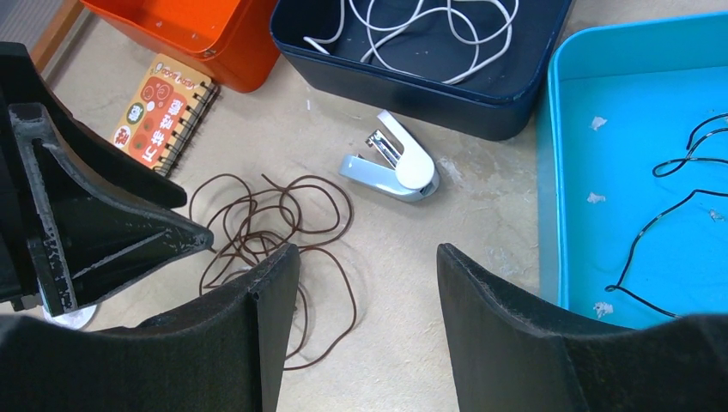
Q1. Counting objects from the left edge of the photo, would the small pale blue stapler at pixel column 408, row 182 be counted before the small orange notebook at pixel column 172, row 99?
A1. No

Q2. Is it wrong to say that the small pale blue stapler at pixel column 408, row 182 sits right of the small orange notebook at pixel column 172, row 99 from the camera's point of view?
A2. No

